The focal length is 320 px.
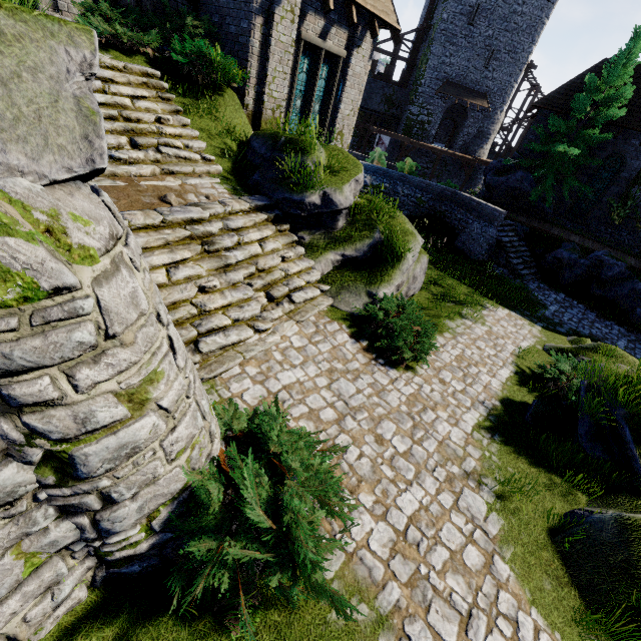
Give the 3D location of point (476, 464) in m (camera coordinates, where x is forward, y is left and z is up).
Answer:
(5.70, -2.77, -2.55)

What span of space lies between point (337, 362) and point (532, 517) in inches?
162

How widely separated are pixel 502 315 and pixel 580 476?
7709mm

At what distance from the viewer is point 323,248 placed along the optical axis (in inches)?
336

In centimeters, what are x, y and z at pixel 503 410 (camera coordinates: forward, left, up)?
(728, -415, -204)

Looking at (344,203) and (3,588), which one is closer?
(3,588)

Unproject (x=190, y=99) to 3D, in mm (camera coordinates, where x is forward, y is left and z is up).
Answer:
(9109, 3686, 6277)

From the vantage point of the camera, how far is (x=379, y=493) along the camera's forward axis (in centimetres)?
467

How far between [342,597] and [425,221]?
62.0 ft

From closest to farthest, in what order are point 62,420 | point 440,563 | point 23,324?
1. point 23,324
2. point 62,420
3. point 440,563

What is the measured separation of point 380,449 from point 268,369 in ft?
7.80

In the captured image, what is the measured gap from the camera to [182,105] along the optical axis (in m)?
8.82

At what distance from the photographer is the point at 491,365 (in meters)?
8.87

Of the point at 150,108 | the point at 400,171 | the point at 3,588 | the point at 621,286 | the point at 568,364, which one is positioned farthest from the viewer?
the point at 400,171

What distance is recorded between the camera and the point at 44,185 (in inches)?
68.7

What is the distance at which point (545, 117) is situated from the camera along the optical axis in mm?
21375

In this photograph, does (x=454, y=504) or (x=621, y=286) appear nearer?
(x=454, y=504)

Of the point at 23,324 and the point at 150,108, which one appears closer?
the point at 23,324

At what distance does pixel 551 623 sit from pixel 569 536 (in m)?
1.33

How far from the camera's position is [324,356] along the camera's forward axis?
6734 mm

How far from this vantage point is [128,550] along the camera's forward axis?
293cm

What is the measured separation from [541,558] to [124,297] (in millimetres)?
6234

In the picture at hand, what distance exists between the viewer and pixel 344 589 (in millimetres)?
3580
